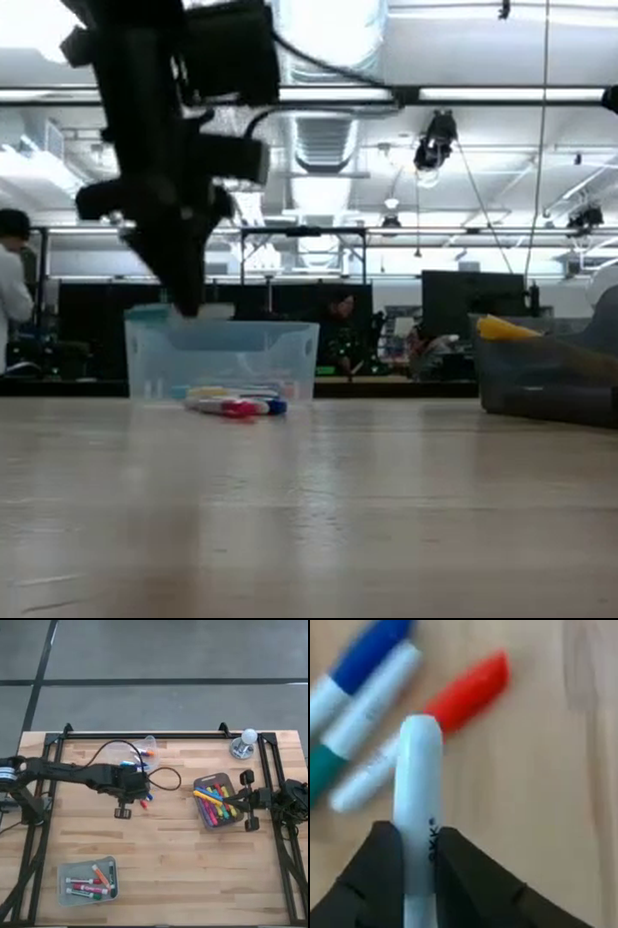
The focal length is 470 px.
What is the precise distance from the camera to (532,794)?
0.564ft

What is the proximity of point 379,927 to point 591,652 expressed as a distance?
0.428ft

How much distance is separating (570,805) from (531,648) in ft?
0.185

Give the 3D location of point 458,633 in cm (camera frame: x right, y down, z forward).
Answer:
(-0.3, -5.0, 16.5)

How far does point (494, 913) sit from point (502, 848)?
107mm

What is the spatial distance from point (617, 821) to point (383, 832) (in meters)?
0.100

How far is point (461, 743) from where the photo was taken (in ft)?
0.561

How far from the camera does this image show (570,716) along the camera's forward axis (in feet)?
0.550

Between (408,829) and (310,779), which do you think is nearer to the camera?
(408,829)

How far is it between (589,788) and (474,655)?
0.061 m

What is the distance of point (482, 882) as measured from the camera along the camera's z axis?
0.256 feet

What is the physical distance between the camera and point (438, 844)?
0.316ft

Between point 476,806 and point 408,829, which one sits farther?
point 476,806

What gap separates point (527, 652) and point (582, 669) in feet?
0.063

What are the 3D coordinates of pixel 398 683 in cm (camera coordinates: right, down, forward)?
(-2.4, -3.2, 16.5)

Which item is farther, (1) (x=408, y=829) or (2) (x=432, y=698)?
(2) (x=432, y=698)

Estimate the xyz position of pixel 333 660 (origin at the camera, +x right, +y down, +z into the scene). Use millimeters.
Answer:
(-49, -43, 169)

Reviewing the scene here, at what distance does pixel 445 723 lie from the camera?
0.543 feet

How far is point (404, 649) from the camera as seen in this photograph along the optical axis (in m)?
0.164

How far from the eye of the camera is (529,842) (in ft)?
0.572

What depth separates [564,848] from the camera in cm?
17.4
